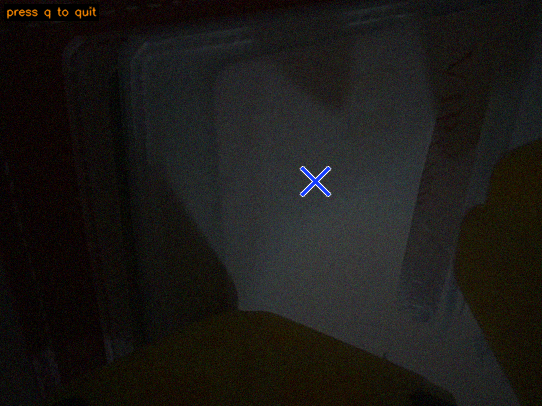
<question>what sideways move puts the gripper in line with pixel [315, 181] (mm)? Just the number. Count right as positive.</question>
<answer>+11</answer>
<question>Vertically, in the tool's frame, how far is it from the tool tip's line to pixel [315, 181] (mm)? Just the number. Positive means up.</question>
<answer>+30</answer>
